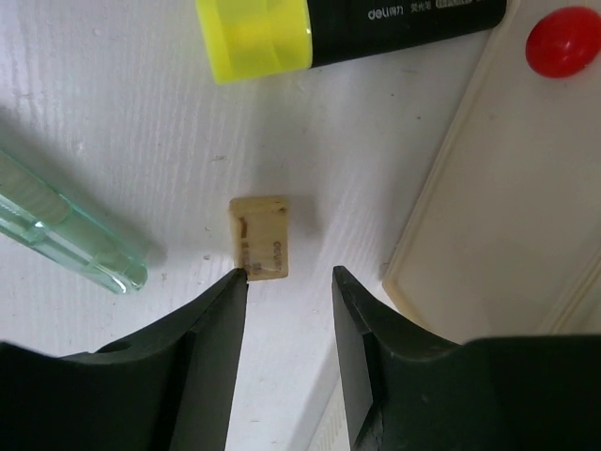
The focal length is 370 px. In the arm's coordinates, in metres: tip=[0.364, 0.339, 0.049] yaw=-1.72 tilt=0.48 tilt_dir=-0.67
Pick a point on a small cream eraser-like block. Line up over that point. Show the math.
Small cream eraser-like block: pixel (257, 218)
Spot straight below the gripper: (285, 266)
Gap right in the picture: about -0.010 m
Gap up in the picture: about 0.023 m
Picture right, in the arm's axes = (cos(yaw), sin(yaw)) = (cos(-1.72), sin(-1.72)) = (-0.149, -0.989)
Picture up, in the arm's axes = (-sin(yaw), cos(yaw)) = (0.989, -0.149)
Move = gap right * picture right + gap up * picture up = -0.010 * (-0.149, -0.989) + 0.023 * (0.989, -0.149) = (0.024, 0.006) m
Target = tip + move = (0.364, 0.339) + (0.024, 0.006) = (0.388, 0.345) m
Distance to move = sqrt(0.024^2 + 0.006^2) = 0.025 m
Lined up before moving (within 0.02 m)? 0.025 >= 0.02, so no
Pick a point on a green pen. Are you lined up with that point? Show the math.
Green pen: pixel (38, 216)
Spot straight below the gripper: (285, 266)
Gap right in the picture: about -0.080 m
Gap up in the picture: about 0.036 m
Picture right, in the arm's axes = (cos(yaw), sin(yaw)) = (cos(-1.72), sin(-1.72)) = (-0.149, -0.989)
Picture up, in the arm's axes = (-sin(yaw), cos(yaw)) = (0.989, -0.149)
Move = gap right * picture right + gap up * picture up = -0.080 * (-0.149, -0.989) + 0.036 * (0.989, -0.149) = (0.048, 0.074) m
Target = tip + move = (0.364, 0.339) + (0.048, 0.074) = (0.412, 0.413) m
Distance to move = sqrt(0.048^2 + 0.074^2) = 0.088 m
Lined up (within 0.02 m)? 0.088 >= 0.02, so no
